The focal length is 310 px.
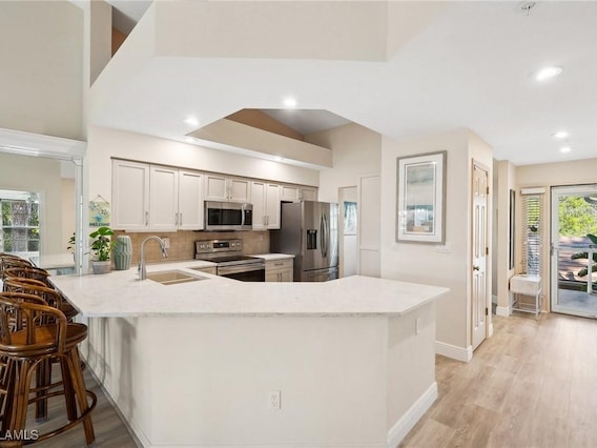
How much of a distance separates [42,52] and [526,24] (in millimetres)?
4379

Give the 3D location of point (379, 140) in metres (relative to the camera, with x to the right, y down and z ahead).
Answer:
(1.36, -1.39, 5.19)

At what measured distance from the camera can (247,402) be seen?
1895 mm

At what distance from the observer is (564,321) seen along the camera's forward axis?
15.6ft

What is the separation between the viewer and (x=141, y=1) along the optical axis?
3363 mm

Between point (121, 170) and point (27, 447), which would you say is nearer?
point (27, 447)

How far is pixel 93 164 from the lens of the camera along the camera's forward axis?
335 cm

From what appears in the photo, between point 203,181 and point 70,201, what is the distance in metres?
1.50

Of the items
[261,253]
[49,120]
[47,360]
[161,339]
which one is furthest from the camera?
[261,253]

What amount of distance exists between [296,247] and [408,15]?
147 inches

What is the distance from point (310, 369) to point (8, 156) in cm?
366

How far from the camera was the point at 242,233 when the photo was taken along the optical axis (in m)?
5.13

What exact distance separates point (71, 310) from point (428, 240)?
3.53 m

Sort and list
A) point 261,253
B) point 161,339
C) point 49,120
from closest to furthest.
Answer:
point 161,339 → point 49,120 → point 261,253

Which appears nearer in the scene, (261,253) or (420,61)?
(420,61)

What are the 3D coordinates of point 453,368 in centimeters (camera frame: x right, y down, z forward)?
(158, 147, 316)

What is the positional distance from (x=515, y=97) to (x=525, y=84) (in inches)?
10.0

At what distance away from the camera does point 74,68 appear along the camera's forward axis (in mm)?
3574

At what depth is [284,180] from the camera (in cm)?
535

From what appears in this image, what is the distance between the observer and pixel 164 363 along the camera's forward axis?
74.5 inches

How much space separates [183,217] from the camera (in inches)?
162

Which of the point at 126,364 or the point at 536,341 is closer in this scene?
the point at 126,364

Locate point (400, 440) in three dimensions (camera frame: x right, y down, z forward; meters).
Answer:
(0.67, 1.42, 2.04)
